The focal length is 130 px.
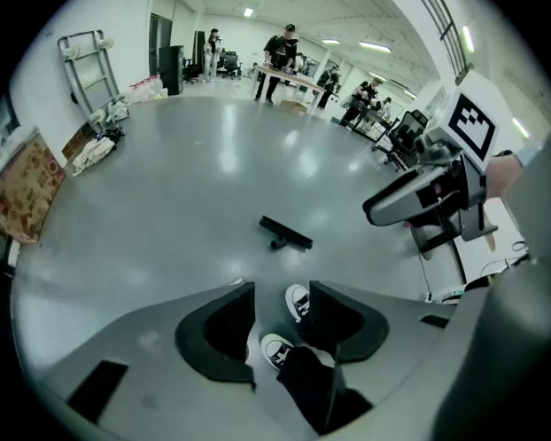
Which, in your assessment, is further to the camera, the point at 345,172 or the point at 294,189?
the point at 345,172

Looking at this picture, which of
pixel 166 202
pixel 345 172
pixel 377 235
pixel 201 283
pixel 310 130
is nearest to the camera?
pixel 201 283

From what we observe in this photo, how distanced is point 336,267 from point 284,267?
265 millimetres

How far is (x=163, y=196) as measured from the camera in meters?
0.587

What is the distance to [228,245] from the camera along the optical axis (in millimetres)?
552

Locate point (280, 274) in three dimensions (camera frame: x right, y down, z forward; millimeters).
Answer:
(19, 225, 534)

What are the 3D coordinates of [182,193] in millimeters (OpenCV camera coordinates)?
(-488, -138, 622)

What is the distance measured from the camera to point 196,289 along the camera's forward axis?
0.437 meters

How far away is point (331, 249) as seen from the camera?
649mm

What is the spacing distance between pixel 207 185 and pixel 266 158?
45.3 centimetres

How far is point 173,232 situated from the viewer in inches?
20.41

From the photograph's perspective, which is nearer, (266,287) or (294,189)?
(266,287)

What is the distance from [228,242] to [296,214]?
368mm

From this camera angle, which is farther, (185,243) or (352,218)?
(352,218)

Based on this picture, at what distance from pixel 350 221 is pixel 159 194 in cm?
112.3

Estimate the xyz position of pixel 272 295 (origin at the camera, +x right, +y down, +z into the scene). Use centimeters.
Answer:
(-1.3, 29.5, 48.4)

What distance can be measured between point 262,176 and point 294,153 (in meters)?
0.450

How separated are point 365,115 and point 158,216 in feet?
11.768

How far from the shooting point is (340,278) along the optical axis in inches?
22.85

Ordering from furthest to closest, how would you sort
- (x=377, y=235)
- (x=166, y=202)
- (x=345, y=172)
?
(x=345, y=172) > (x=377, y=235) > (x=166, y=202)

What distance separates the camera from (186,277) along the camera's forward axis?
0.450 metres

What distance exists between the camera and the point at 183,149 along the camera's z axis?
782 millimetres

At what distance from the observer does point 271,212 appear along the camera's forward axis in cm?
67.5
